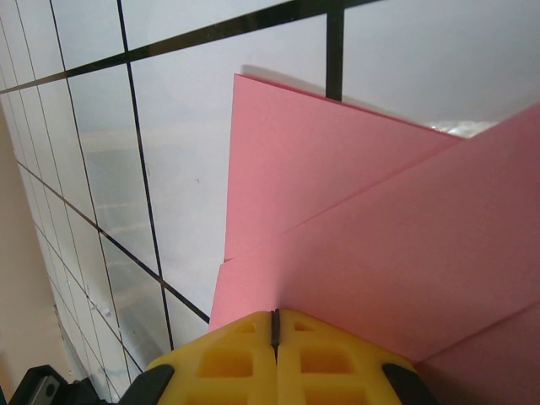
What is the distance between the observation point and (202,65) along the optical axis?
0.307 feet

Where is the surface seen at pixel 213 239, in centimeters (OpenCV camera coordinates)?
(-1.9, 1.1, 11.4)

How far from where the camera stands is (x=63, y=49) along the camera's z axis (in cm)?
19.0

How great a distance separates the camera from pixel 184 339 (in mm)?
159

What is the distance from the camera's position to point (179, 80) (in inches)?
4.14

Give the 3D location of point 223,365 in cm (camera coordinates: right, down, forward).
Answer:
(-1.0, 3.5, 7.3)

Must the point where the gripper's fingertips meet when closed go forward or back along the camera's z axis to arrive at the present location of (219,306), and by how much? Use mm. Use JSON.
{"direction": "forward", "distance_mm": 24}

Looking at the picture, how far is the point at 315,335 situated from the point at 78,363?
0.638 metres

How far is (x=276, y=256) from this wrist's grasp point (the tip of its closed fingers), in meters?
0.022

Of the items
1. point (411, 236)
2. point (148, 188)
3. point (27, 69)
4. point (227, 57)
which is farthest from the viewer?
point (27, 69)

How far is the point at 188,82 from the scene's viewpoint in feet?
0.332

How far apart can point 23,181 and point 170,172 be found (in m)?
0.539

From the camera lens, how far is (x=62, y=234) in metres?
0.362

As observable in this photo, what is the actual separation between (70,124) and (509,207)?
24.6 centimetres

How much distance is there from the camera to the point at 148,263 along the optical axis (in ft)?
0.559

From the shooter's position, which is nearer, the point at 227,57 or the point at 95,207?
the point at 227,57

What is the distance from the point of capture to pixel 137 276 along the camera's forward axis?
188 millimetres

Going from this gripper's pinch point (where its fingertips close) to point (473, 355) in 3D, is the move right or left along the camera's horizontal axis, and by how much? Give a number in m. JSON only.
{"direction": "right", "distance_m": 0.033}

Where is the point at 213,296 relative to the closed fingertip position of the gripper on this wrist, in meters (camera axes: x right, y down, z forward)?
(-0.023, -0.001, 0.030)

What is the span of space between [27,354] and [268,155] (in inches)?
31.13

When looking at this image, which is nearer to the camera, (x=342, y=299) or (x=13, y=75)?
(x=342, y=299)

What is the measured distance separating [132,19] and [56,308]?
0.702m

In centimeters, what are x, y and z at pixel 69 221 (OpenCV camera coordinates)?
(-18.6, 1.4, 30.8)

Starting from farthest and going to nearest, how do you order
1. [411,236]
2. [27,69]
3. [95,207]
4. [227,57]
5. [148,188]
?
[27,69] > [95,207] > [148,188] > [227,57] > [411,236]

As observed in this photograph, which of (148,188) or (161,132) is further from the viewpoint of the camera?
(148,188)

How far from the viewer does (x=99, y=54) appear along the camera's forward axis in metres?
0.151

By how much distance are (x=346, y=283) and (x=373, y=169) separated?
0.027m
